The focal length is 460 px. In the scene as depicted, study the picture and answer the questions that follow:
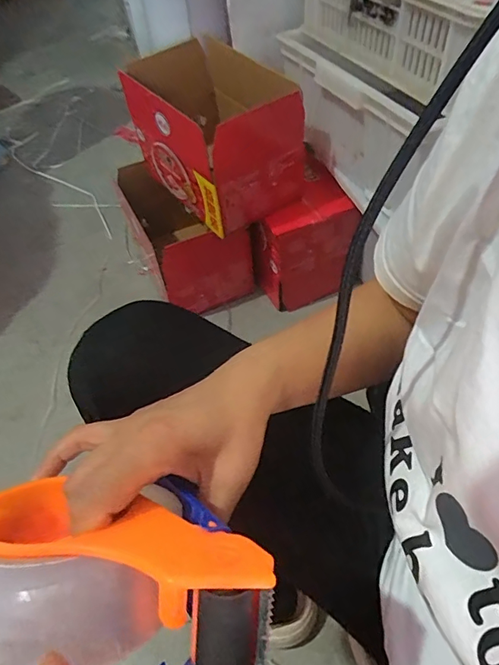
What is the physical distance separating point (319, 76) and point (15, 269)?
84.8 centimetres

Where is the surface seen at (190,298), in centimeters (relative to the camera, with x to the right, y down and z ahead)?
(-11.9, -6.9, 94.6)

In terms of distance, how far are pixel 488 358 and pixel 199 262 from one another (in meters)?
0.751

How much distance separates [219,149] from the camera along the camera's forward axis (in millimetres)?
700

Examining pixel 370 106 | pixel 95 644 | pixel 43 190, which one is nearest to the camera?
pixel 95 644

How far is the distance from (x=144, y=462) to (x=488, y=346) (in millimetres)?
164

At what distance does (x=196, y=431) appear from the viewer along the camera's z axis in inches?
9.60

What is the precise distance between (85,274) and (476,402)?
3.461ft

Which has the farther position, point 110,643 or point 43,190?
point 43,190

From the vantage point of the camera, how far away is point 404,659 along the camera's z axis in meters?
0.296

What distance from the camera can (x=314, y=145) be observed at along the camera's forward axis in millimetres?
827

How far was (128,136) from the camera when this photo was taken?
4.934 ft

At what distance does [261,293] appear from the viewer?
40.78 inches

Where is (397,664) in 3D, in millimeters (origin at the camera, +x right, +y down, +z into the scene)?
(97, 219, 302)

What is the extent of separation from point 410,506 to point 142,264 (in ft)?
3.196

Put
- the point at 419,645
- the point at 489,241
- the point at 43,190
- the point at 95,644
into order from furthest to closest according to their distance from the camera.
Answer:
the point at 43,190 > the point at 419,645 > the point at 489,241 > the point at 95,644

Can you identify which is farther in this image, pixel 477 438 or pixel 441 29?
pixel 441 29

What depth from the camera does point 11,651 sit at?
172 mm

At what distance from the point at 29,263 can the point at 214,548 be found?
3.705ft

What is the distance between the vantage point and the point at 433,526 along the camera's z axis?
0.224 metres

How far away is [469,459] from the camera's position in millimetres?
192

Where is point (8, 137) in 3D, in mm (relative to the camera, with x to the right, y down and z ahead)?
(-862, -697, 1672)

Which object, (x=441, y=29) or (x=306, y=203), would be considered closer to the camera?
(x=441, y=29)
